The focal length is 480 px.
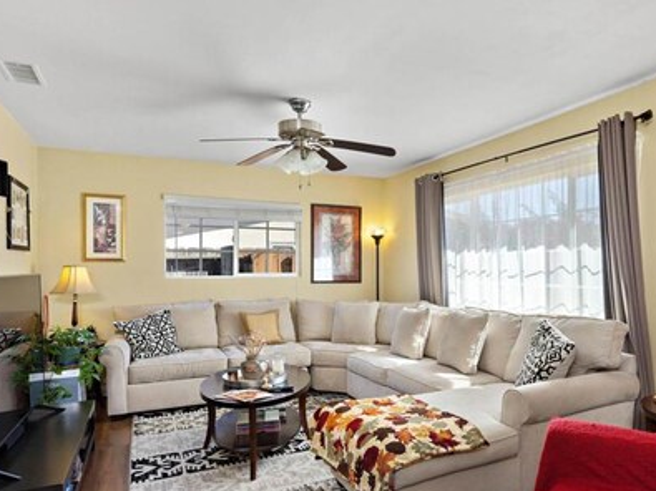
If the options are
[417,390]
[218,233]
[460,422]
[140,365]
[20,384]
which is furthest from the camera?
[218,233]

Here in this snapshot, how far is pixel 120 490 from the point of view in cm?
286

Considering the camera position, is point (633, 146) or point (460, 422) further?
point (633, 146)

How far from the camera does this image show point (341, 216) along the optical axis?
619 cm

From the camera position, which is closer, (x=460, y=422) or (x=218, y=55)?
(x=460, y=422)

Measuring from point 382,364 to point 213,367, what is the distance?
1557 mm

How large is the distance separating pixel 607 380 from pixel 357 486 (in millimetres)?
1554

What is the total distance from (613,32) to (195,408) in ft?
13.8

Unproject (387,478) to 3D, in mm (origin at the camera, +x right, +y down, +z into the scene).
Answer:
(269, 1026, 2016)

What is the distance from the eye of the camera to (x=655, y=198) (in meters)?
2.83

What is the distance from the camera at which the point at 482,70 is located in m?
2.91

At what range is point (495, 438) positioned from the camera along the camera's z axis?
2205 millimetres

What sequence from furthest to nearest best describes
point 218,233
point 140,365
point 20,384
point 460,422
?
point 218,233 > point 140,365 > point 20,384 > point 460,422

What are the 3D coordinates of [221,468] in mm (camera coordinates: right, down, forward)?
(-642, 1406, 3044)

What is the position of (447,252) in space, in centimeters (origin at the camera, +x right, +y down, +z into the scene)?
(129, 9, 492)

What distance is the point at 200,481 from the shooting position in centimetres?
287

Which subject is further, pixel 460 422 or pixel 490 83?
pixel 490 83

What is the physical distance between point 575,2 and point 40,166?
194 inches

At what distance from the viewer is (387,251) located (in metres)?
6.21

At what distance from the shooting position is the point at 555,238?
358cm

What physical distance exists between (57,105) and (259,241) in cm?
251

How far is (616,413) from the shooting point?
255 cm

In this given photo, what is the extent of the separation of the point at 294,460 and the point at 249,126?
2653 mm
